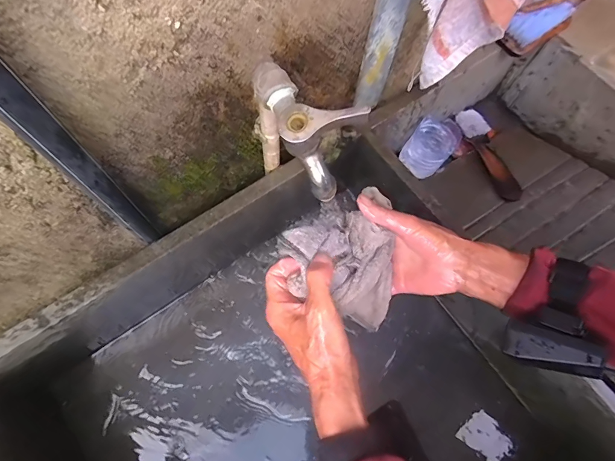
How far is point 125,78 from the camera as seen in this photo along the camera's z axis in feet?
0.899

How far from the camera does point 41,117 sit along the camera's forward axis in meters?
0.232

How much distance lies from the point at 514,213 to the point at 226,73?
0.473m

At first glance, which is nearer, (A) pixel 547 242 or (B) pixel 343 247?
(B) pixel 343 247

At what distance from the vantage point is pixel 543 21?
0.584m

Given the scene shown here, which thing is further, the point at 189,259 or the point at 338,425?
the point at 189,259

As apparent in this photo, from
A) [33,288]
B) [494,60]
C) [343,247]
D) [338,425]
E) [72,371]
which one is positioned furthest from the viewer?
[494,60]

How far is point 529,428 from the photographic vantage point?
55.0 cm

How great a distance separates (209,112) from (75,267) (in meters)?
0.250

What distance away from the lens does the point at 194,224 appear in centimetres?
46.1

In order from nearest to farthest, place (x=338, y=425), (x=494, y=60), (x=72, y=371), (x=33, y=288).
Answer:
(x=338, y=425)
(x=33, y=288)
(x=72, y=371)
(x=494, y=60)

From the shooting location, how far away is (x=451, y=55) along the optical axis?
1.440 feet

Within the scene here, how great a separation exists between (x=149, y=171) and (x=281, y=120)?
18.0cm

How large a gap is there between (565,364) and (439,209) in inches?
8.88

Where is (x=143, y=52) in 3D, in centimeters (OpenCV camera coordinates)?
(-11.5, -12.5, 26.4)

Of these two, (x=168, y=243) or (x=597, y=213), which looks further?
(x=597, y=213)

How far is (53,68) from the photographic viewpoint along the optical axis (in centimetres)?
23.6

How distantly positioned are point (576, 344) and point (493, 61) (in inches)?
19.55

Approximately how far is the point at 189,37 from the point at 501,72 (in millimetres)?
585

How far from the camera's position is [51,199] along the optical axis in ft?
1.088

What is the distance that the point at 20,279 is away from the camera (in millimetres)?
399

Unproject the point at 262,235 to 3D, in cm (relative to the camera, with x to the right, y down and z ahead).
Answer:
(-7.4, 0.7, 61.8)

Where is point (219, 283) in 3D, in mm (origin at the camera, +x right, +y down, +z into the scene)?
(-138, 83, 590)
